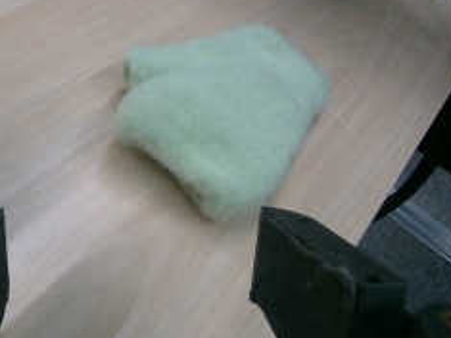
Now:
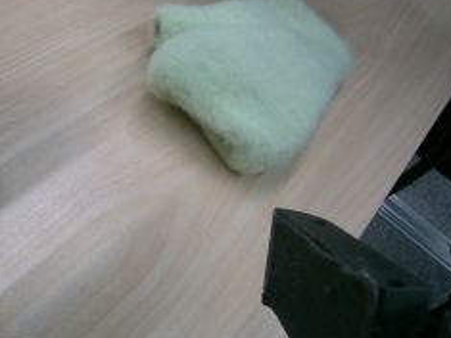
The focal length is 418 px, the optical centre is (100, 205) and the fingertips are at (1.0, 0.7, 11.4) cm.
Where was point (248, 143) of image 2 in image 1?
[216, 193]
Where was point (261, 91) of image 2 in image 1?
[230, 137]
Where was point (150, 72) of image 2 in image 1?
[117, 122]
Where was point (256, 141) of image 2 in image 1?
[224, 190]
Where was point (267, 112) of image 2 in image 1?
[236, 159]
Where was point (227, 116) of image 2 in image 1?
[195, 165]
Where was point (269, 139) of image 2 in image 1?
[238, 187]
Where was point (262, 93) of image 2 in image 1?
[230, 139]
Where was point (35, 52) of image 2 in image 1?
[5, 102]
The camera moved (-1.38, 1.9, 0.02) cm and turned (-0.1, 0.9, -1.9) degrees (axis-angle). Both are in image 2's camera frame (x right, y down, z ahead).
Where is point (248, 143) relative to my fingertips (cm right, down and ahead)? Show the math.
Same point in image 1: (216, 193)
Lens distortion: small
Without the rotation = (216, 193) rotated by (0.1, -0.9, 1.9) degrees = (209, 196)
Parallax in y = 196 − 143 = 53 px
Pixels from centre = 196 − 205 = -9 px
Depth = (focal length × move down − pixels from centre × move ahead) / parallax = (418 × 1.9 − (-9) × 0.02) / 53 = (794.2 − (-0.18)) / 53 = 794.38 / 53 = 15.0 cm
Right of the camera = (x − centre x) × depth / focal length = (248 − 100) × 15.0 / 418 = 5.3 cm
Down from the camera = (y − centre y) × depth / focal length = (143 − 205) × 15.0 / 418 = -2.2 cm
From the fingertips = (right, down, depth) − fingertips = (5.3, -2.2, 15.0) − (1.0, 0.7, 11.4) = (4.3, -2.9, 3.6) cm
Would the fingertips close on that exact spot? no
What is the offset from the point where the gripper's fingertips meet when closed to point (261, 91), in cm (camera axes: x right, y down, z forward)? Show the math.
Same point in image 1: (230, 137)
Lens distortion: small
Without the rotation = (230, 137) rotated by (0.1, -0.9, 1.9) degrees = (225, 141)
Parallax in y = 141 − 91 = 50 px
Pixels from centre = 141 − 205 = -64 px
Depth = (focal length × move down − pixels from centre × move ahead) / parallax = (418 × 1.9 − (-64) × 0.02) / 50 = (794.2 − (-1.28)) / 50 = 795.48 / 50 = 15.9 cm
Right of the camera = (x − centre x) × depth / focal length = (261 − 100) × 15.9 / 418 = 6.1 cm
Down from the camera = (y − centre y) × depth / focal length = (91 − 205) × 15.9 / 418 = -4.3 cm
From the fingertips = (right, down, depth) − fingertips = (6.1, -4.3, 15.9) − (1.0, 0.7, 11.4) = (5.1, -5.0, 4.5) cm
Would the fingertips close on that exact spot? no
